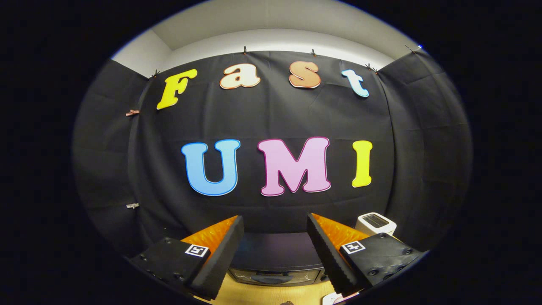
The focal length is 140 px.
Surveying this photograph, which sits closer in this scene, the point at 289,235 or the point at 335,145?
the point at 289,235

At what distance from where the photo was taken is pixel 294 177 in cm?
65.0

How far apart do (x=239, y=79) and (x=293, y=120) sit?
417mm

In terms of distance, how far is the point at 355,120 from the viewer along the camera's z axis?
69.6 cm

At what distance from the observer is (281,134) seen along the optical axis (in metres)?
0.65

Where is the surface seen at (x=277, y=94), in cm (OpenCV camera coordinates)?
(1.5, -38.6, 66.1)

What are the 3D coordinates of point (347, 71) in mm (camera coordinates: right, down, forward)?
(529, -724, 718)

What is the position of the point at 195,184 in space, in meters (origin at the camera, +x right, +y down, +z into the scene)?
(-0.397, 0.152, 0.605)

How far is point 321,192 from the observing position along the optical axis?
2.160 ft

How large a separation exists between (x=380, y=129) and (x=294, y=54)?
82.3 centimetres

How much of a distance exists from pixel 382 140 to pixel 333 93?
1.557 ft

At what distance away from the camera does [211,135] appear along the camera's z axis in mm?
624

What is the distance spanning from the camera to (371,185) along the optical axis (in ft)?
2.26

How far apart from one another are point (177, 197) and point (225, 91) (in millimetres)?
709

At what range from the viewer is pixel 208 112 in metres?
0.63

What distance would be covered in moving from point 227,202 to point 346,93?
98.8 cm

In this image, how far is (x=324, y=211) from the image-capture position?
0.65 m

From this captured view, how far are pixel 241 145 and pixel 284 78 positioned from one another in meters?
0.50

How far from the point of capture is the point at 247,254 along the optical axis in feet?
1.36

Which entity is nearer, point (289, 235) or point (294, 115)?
point (289, 235)
